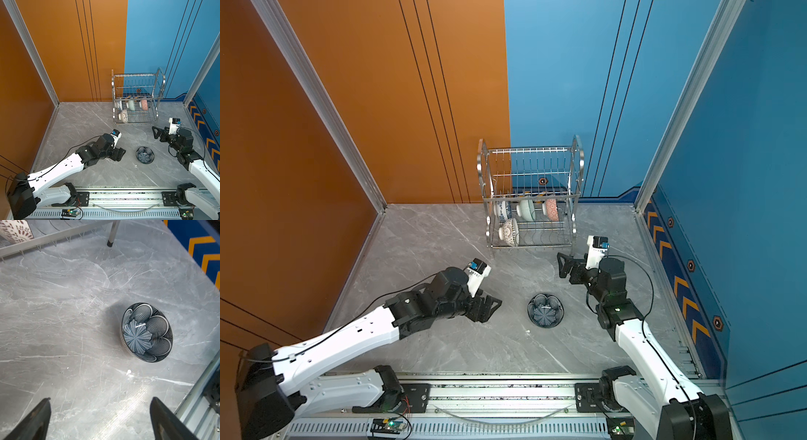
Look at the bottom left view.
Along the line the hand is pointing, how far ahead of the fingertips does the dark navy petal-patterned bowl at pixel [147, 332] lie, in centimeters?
21 cm.

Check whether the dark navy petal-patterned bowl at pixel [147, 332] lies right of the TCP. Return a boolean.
True

